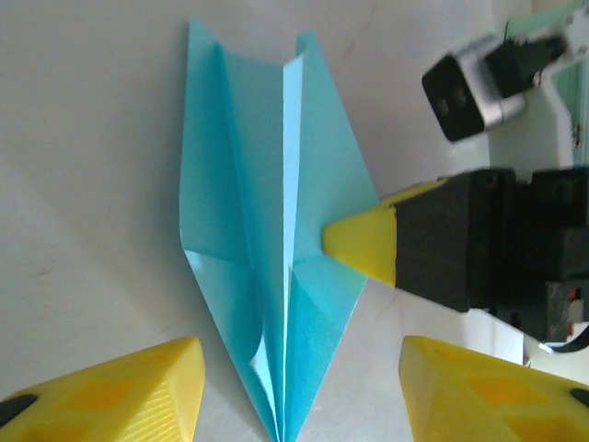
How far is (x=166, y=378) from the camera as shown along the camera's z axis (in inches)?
2.74

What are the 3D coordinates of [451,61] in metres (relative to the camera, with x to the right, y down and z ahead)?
(0.074, -0.075, 0.170)

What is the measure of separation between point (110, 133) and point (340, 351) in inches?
7.04

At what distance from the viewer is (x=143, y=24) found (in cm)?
13.1

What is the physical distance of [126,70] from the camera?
0.420 ft

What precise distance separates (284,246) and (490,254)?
3.56 inches

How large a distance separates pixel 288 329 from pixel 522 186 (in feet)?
0.404

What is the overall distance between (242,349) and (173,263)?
50 mm

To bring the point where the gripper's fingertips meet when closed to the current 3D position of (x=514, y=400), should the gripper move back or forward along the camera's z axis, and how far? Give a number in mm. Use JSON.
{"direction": "back", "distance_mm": 29}

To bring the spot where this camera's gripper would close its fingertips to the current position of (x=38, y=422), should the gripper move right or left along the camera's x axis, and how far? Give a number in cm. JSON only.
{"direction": "left", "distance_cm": 4.2}

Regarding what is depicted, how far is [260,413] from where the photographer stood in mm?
173

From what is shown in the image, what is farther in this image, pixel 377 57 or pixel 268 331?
pixel 377 57

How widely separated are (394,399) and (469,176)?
0.665ft

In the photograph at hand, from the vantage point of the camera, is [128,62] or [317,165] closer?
[128,62]

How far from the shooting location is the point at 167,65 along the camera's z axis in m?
0.139

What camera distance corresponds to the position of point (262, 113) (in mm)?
152

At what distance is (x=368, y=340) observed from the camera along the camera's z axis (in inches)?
9.91

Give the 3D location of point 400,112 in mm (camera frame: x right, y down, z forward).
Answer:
(81, -82, 275)

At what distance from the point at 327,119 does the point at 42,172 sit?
0.389 ft

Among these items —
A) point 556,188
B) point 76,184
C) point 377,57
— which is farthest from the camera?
point 377,57

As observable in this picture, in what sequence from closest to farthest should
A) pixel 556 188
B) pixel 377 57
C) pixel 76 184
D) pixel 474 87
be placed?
pixel 76 184 → pixel 556 188 → pixel 474 87 → pixel 377 57

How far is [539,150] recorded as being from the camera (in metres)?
0.166

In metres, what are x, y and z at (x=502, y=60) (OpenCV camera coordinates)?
(0.090, -0.069, 0.154)

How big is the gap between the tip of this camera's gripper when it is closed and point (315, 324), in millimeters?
80

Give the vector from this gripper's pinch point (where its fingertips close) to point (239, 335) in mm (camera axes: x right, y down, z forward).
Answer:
(-26, 16, 67)

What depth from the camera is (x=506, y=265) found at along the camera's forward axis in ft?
0.508
